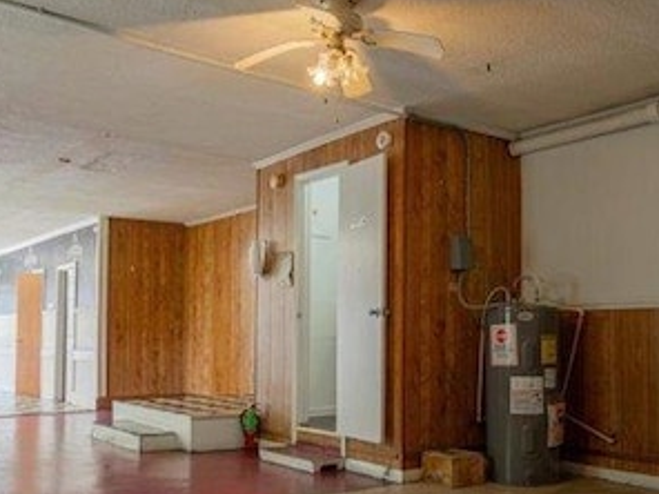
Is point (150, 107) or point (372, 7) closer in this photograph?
point (372, 7)

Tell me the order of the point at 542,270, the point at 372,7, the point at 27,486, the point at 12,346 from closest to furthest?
the point at 372,7, the point at 27,486, the point at 542,270, the point at 12,346

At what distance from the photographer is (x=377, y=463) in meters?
5.00

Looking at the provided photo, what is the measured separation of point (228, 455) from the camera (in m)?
6.03

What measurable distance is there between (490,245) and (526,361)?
1.10 meters

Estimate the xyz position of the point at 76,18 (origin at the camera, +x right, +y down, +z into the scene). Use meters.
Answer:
(-1.27, -1.14, 3.80)

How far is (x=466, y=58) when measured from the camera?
4204 mm

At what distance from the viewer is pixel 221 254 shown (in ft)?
32.6

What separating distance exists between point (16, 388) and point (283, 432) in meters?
7.98

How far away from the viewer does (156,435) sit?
625cm

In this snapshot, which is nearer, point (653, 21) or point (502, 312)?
point (653, 21)

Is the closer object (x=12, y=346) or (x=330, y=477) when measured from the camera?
(x=330, y=477)

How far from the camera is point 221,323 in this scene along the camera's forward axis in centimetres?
970

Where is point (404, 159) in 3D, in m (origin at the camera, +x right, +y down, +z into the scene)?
(0.54, -0.62, 5.17)

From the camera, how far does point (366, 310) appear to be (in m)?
5.24

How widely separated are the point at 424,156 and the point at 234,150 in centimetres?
192

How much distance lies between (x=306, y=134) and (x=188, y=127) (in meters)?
0.93

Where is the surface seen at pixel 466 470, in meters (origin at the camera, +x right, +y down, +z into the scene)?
(0.92, 1.50, 4.64)

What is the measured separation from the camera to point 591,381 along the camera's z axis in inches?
200

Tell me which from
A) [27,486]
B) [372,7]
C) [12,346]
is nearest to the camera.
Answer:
[372,7]

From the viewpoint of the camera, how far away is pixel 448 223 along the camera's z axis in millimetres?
5298

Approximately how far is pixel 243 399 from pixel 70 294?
13.3 ft

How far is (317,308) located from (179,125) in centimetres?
195
